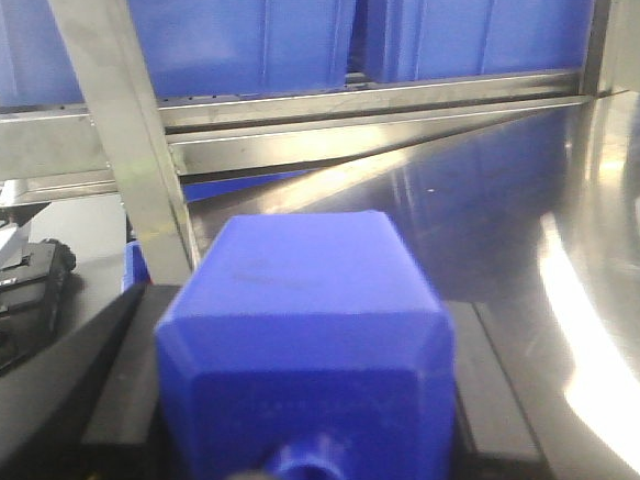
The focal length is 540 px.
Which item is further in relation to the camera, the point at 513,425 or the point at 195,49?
the point at 195,49

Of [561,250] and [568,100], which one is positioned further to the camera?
[568,100]

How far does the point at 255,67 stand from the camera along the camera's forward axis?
0.67 meters

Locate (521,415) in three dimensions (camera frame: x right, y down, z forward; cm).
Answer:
(2.9, 2.5, 8.2)

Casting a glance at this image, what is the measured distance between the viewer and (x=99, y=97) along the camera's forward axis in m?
0.52

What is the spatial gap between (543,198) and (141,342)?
0.51 m

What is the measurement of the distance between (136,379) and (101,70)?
488mm

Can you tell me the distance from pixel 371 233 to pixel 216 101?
1.787 ft

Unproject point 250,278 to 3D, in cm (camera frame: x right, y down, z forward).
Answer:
(-1.1, 0.6, 8.8)

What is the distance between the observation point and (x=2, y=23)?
54.1 centimetres

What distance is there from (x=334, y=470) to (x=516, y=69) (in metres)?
0.77

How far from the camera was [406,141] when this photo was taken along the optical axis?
2.221 feet

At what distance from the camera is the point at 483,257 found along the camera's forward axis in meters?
0.47

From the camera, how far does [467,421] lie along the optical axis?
8.1 centimetres

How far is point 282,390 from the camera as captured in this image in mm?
73

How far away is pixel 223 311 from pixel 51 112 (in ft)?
1.91

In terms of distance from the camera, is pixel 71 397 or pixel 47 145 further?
pixel 47 145

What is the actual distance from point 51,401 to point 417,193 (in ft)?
1.73

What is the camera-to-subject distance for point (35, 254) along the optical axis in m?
1.66

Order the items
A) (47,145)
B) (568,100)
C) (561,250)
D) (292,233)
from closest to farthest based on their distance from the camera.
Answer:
(292,233) < (561,250) < (47,145) < (568,100)

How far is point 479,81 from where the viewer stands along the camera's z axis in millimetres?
712

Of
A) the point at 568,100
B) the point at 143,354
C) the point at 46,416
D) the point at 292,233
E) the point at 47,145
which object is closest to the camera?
the point at 46,416

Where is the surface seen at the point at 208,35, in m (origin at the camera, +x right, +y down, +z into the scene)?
(-0.132, -0.240, 0.631)
